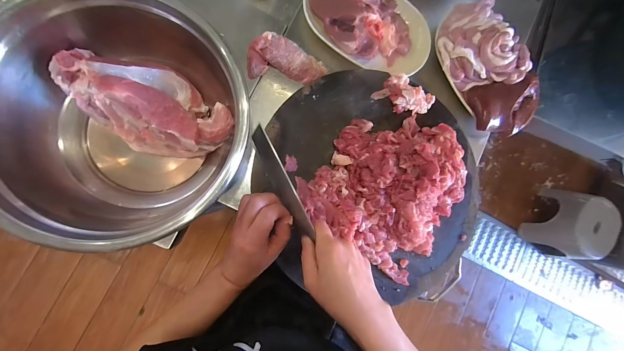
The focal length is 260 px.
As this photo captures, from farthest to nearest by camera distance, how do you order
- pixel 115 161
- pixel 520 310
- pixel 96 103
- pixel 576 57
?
pixel 520 310 > pixel 576 57 > pixel 115 161 > pixel 96 103

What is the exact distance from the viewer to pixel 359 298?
0.882ft

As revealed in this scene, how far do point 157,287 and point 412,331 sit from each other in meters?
1.115

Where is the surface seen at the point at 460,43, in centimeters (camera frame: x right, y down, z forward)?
(23.5, -20.8, 41.8)

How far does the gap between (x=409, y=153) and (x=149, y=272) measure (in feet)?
3.662

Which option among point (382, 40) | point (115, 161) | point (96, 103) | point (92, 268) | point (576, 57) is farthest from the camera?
point (92, 268)

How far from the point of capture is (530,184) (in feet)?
4.481

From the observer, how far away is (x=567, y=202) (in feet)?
3.863

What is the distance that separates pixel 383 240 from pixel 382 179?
0.290ft

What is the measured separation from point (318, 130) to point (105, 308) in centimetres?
116.5

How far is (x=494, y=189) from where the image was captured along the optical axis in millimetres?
1360

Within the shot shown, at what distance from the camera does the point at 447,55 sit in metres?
0.430

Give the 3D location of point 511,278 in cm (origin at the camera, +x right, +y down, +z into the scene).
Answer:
(98.7, 51.0, 131.1)

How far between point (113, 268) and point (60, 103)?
903 mm

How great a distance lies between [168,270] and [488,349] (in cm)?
151.8

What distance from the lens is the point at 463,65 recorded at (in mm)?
426

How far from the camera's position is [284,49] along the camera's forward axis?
411 millimetres

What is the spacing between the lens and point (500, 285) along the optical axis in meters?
1.302

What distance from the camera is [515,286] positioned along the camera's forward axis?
132.4cm

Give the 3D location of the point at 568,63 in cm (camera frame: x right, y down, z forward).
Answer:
(72.1, -31.6, 74.6)

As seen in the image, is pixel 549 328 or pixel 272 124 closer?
pixel 272 124

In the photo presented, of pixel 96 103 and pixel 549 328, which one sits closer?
pixel 96 103
